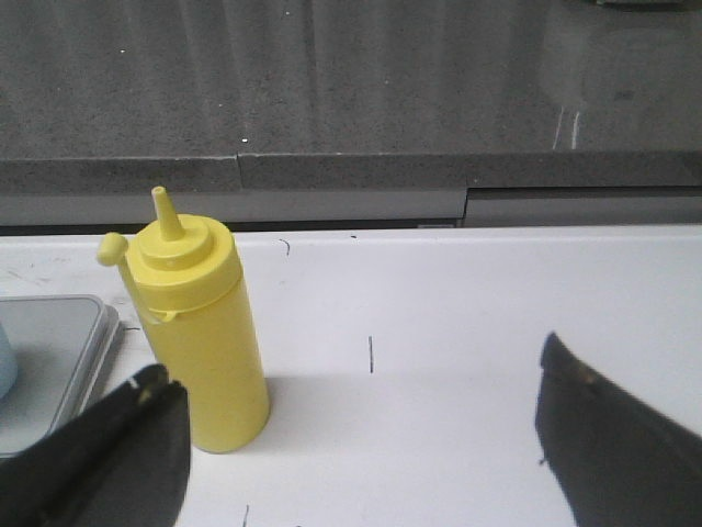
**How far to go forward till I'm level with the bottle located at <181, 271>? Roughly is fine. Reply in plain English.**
The axial distance from the jaws to the bottle located at <181, 271> is 16 centimeters.

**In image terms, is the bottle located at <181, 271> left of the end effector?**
yes

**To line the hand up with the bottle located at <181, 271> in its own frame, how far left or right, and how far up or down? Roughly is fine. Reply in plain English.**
The sideways and vertical offset from the gripper's axis to the bottle located at <181, 271> is 9 centimeters to the left and 4 centimeters down.

